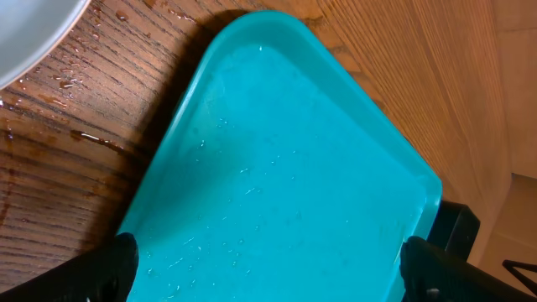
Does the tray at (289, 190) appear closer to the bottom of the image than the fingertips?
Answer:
no
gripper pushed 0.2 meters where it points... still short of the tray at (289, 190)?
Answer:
no
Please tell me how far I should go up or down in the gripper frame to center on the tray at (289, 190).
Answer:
0.039 meters down
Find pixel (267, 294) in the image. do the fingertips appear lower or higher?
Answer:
higher
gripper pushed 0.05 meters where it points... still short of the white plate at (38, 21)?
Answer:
no
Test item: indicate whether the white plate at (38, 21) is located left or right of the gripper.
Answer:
left
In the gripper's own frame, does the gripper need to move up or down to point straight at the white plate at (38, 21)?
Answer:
up
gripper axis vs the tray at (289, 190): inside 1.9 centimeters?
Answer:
no
